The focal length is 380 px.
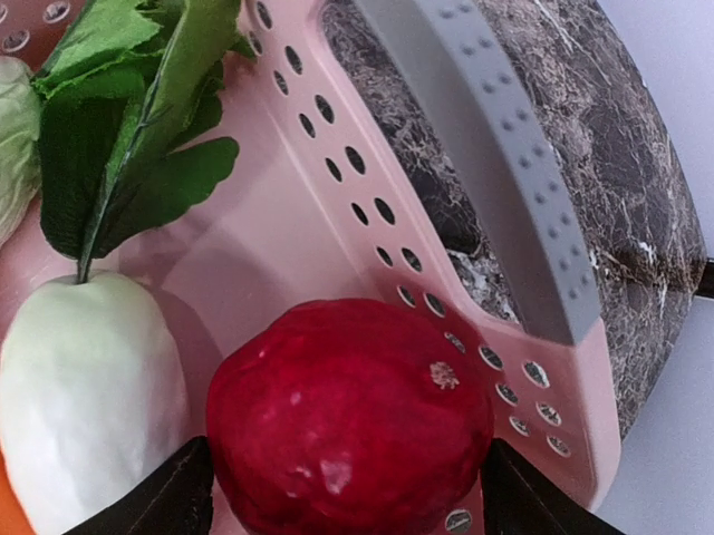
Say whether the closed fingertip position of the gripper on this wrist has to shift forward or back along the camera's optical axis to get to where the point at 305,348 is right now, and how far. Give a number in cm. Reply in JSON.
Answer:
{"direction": "back", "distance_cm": 1.7}

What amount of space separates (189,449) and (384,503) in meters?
0.049

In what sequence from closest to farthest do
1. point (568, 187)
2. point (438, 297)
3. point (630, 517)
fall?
point (438, 297) < point (568, 187) < point (630, 517)

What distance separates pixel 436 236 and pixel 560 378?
1.61 inches

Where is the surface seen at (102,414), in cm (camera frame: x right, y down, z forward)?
(-5.2, 3.1, 6.6)

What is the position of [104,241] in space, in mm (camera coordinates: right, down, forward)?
(-70, -8, 95)

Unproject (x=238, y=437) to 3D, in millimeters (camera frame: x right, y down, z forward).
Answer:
(-23, 35, 73)

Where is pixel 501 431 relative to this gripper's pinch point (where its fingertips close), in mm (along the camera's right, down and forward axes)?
(48, -1, 12)

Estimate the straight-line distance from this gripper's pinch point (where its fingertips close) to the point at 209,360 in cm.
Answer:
5.6

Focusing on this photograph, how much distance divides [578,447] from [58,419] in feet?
0.386

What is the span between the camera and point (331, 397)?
6.9cm

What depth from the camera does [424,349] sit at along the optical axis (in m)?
0.083

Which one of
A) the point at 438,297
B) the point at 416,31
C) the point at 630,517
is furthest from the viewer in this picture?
the point at 630,517

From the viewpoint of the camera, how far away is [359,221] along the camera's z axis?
0.109 meters

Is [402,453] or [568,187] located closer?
[402,453]

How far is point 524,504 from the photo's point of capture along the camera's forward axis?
0.066 metres

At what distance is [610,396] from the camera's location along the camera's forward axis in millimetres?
68

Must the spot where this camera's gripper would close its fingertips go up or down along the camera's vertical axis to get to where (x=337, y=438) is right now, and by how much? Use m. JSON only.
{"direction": "up", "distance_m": 0.020}

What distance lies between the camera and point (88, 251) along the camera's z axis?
8.4cm

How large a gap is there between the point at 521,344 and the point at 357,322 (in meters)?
0.036

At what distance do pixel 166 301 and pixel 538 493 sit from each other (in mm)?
114

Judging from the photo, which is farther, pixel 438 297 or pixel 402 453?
pixel 438 297

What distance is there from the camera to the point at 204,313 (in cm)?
11.6

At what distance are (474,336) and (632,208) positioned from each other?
0.182 m

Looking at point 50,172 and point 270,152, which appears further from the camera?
point 270,152

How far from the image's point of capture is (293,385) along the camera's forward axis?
0.233ft

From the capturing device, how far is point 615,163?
0.584 ft
